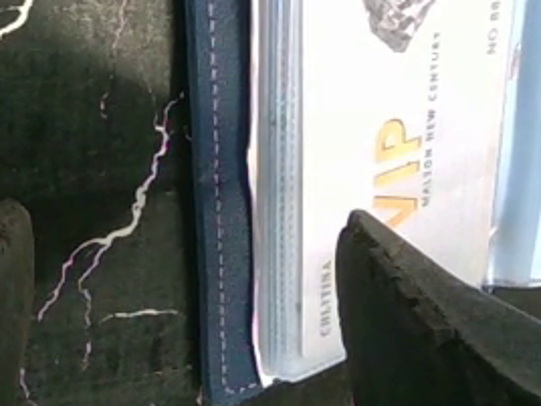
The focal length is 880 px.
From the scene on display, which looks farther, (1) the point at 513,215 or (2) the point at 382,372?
(1) the point at 513,215

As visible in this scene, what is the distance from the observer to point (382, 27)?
0.161 meters

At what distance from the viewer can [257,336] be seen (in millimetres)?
181

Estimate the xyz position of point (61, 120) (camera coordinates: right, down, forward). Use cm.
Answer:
(-3.6, -1.4, 14.7)

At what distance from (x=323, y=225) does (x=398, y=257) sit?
0.054 metres

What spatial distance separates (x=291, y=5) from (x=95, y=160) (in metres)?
0.044

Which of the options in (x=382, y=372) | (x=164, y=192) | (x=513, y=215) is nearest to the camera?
(x=382, y=372)

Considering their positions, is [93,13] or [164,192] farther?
[164,192]

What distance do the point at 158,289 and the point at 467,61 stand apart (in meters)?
0.077

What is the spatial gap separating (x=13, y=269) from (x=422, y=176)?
0.089m

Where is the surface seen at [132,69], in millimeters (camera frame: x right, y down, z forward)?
(-24, -23, 150)

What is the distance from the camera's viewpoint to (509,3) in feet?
0.588

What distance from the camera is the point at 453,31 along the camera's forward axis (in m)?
0.173

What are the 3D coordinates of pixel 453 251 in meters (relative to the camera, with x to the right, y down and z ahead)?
(0.040, 0.010, 0.201)

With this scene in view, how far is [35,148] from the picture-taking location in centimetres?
14.6

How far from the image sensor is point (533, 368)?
83 mm

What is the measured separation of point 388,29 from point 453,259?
0.063 m

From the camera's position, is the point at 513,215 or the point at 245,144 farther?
the point at 513,215

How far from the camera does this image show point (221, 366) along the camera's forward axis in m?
0.184

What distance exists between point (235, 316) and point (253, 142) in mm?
39

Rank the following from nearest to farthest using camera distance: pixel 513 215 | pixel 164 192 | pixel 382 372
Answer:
pixel 382 372 < pixel 164 192 < pixel 513 215

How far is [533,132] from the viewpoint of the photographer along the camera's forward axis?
0.648 ft

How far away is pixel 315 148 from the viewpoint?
16.4 cm
